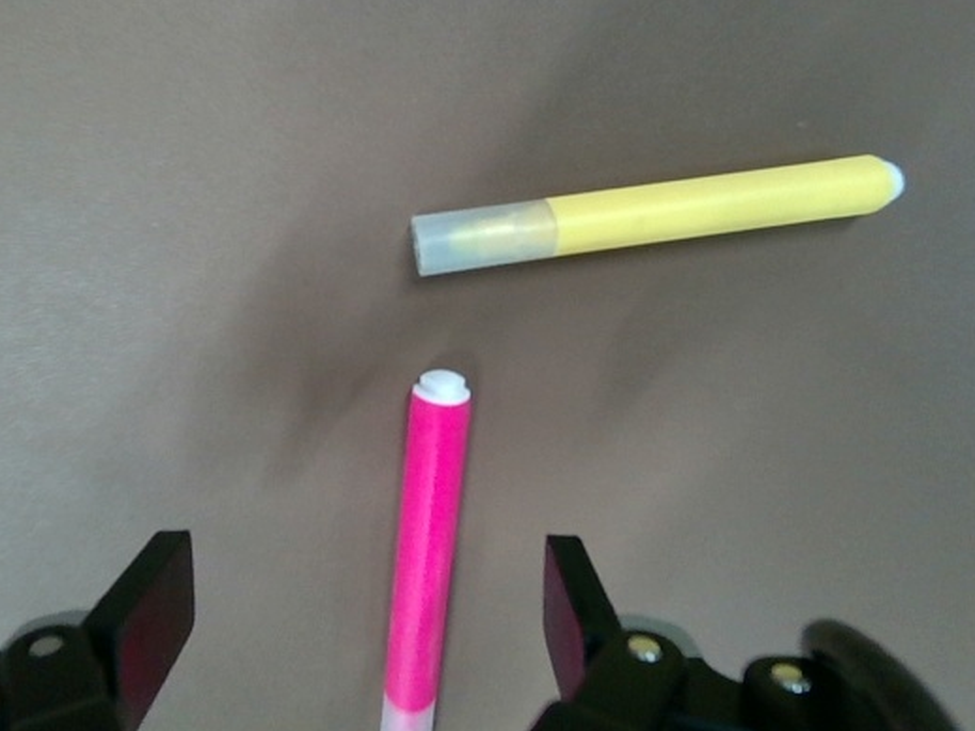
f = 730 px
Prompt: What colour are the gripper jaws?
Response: Mostly black

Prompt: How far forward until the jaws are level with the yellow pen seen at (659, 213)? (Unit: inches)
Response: roughly 1.4 inches

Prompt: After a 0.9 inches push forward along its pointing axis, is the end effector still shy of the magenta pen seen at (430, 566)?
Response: yes

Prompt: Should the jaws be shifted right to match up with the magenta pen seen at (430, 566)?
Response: yes

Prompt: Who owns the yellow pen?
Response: Can't tell from the photo

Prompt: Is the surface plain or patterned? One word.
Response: Plain

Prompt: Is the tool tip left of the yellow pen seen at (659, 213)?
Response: yes

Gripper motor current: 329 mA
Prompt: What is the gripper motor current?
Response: 329 mA

